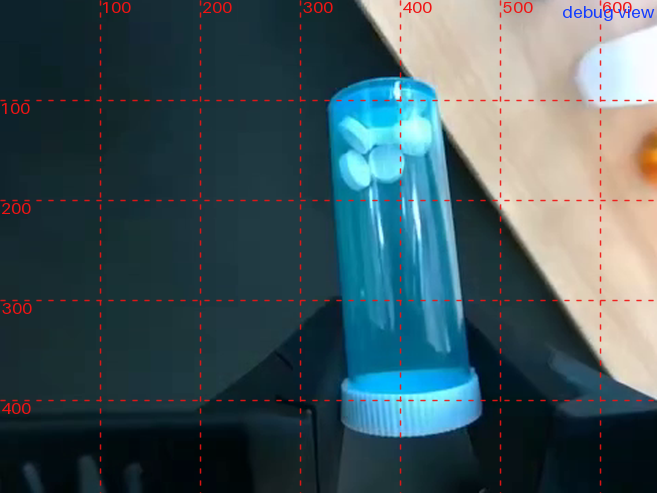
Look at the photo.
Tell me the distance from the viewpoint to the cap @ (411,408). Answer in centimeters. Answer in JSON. {"value_cm": 7}
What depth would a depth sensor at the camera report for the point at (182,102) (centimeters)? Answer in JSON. {"value_cm": 29}
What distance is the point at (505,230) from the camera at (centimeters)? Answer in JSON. {"value_cm": 30}
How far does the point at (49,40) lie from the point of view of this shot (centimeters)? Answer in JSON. {"value_cm": 28}
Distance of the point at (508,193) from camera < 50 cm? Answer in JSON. {"value": true}
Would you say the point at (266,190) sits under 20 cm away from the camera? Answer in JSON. {"value": false}
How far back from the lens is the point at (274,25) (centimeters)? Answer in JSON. {"value_cm": 27}
